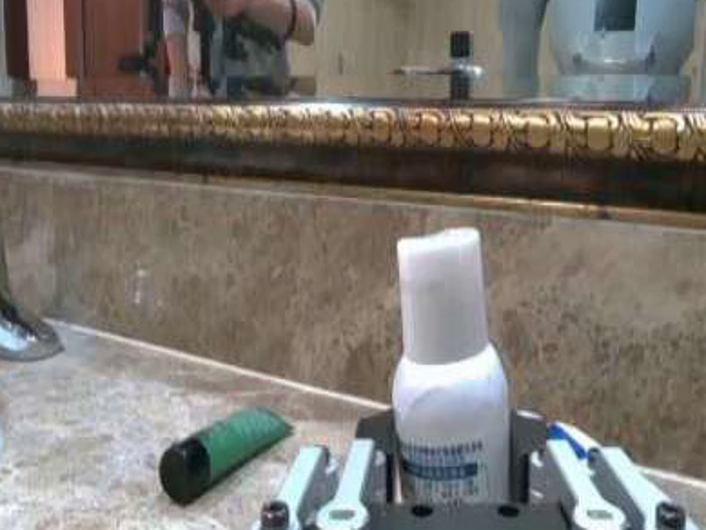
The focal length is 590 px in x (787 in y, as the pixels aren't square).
depth of pixel column 176, row 318
(Unit: millimeters) Tell me briefly. The depth of pixel column 176, row 318 is 577 millimeters.
Can you see the tiny white bottle? (Y/N) Y
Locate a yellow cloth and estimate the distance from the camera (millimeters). No yellow cloth in view, so I can't say.
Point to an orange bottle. The camera can't see the orange bottle from here.
